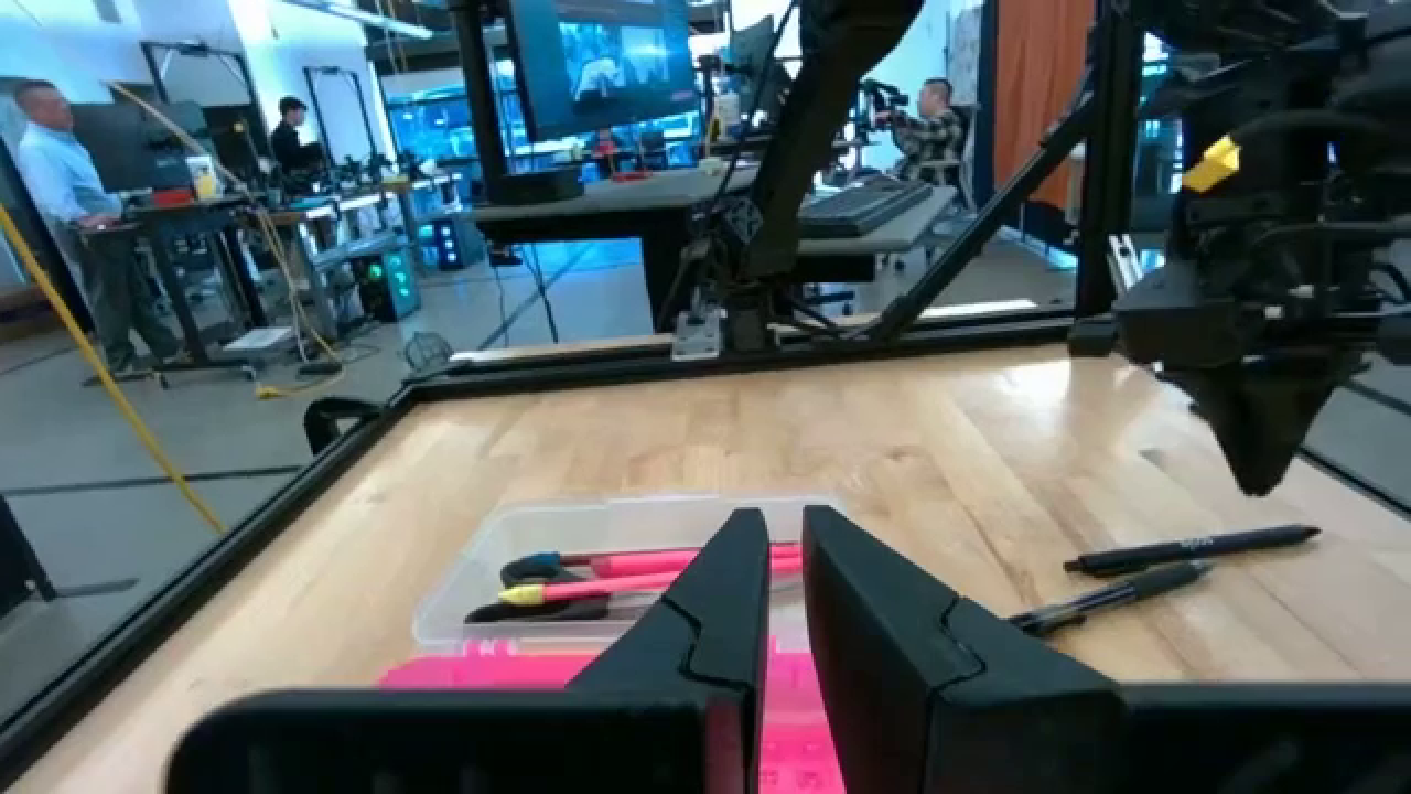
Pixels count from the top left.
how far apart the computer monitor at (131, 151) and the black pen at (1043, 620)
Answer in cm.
476.5 centimetres

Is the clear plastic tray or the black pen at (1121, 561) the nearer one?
The black pen

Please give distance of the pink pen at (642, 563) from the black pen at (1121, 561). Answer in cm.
26.4 centimetres

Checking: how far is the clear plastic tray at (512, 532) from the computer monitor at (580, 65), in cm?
103.5 centimetres

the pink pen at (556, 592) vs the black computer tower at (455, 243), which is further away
The black computer tower

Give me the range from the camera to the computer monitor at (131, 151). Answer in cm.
363.3 centimetres

